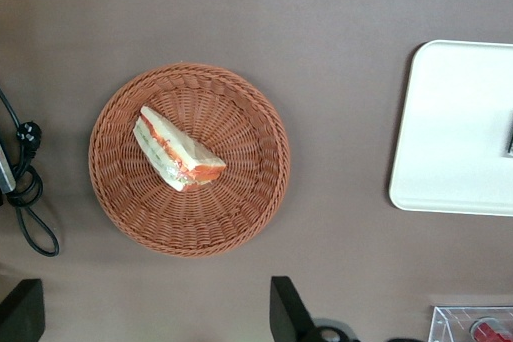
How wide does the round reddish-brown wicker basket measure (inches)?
around 11.5 inches

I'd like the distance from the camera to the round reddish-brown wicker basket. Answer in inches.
around 23.0 inches

